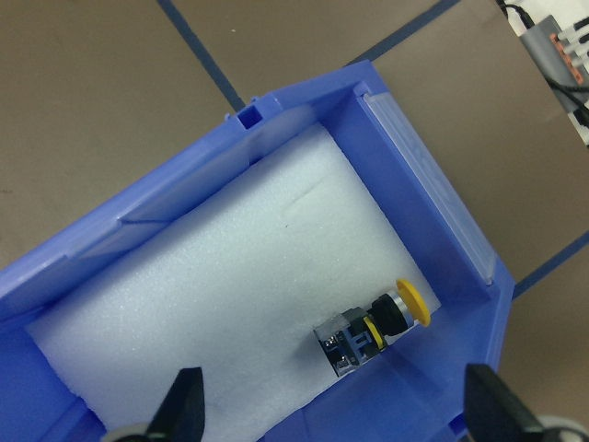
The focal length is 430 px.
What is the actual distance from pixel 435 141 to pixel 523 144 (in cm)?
8.0

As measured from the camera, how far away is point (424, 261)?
12.86 inches

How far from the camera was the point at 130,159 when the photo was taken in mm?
333

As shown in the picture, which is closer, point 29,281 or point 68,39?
point 29,281

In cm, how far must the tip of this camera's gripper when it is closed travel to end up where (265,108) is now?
12.7

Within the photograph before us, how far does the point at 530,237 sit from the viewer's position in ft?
1.228

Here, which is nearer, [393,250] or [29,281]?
[29,281]

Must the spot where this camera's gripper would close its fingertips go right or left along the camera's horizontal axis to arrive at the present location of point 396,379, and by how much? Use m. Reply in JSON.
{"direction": "right", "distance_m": 0.054}

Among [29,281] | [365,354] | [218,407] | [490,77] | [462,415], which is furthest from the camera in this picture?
[490,77]

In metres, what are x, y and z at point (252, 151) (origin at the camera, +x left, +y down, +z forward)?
(0.028, -0.045, 0.268)

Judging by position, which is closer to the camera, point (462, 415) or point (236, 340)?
point (462, 415)

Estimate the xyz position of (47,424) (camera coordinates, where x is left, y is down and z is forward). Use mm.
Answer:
(155, 125, 264)

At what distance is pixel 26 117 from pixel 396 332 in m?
0.320

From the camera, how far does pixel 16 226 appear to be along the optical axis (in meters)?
0.323

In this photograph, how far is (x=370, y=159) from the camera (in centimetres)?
31.2

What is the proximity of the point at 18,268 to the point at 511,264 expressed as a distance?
362 millimetres

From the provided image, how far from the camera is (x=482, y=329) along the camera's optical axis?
0.903 ft

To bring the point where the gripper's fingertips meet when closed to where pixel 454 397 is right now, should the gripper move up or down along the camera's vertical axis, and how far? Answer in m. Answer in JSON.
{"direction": "down", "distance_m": 0.039}

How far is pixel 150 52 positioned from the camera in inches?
13.20

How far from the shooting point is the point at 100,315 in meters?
0.302

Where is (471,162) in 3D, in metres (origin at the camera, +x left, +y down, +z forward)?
(-0.150, -0.052, 0.367)

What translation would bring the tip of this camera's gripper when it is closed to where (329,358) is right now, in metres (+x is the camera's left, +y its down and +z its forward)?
(-0.009, 0.035, 0.130)

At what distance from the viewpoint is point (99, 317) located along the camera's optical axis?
30.2 centimetres

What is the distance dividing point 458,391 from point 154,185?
19.6 cm

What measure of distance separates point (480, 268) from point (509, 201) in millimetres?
105

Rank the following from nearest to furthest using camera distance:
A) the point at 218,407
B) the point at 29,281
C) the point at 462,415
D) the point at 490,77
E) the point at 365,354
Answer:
1. the point at 29,281
2. the point at 462,415
3. the point at 365,354
4. the point at 218,407
5. the point at 490,77

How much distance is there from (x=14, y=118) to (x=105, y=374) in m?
0.204
